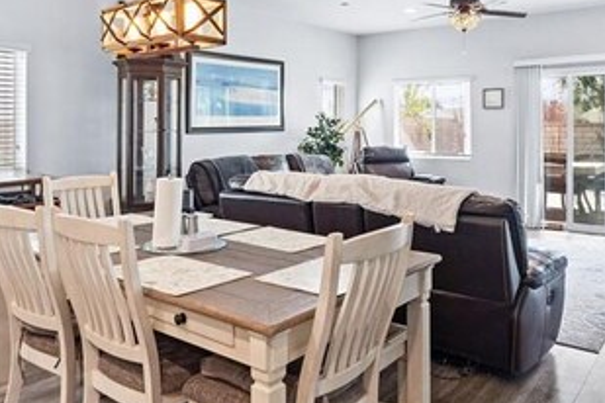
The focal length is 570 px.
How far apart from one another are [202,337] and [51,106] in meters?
3.57

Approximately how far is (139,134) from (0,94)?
3.77ft

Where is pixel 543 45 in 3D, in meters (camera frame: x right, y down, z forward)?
(3.02, -1.97, 6.95)

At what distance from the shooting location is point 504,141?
744cm

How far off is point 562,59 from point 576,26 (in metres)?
0.44

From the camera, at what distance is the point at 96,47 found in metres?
5.02

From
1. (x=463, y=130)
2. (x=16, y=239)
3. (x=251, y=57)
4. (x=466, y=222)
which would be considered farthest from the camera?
(x=463, y=130)

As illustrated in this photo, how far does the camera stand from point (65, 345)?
2255mm

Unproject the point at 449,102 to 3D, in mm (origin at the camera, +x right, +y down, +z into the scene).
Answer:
(2083, -1428, 7966)

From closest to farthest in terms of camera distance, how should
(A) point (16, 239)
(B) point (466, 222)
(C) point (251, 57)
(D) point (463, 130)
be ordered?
(A) point (16, 239) < (B) point (466, 222) < (C) point (251, 57) < (D) point (463, 130)

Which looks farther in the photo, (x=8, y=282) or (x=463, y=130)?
(x=463, y=130)

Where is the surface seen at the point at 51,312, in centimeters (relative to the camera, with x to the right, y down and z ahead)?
(-97, 41, 227)

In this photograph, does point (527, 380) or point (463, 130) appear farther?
point (463, 130)

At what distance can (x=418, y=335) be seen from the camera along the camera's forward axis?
243 cm

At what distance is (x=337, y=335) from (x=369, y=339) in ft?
0.74

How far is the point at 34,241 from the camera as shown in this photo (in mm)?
2537

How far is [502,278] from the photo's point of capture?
9.64 ft

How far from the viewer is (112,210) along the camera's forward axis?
140 inches

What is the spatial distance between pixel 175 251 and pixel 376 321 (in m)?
0.99

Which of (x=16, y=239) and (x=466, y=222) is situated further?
(x=466, y=222)

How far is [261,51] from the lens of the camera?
6.82 meters

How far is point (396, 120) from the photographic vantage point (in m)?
8.48

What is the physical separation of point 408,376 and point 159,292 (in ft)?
3.69
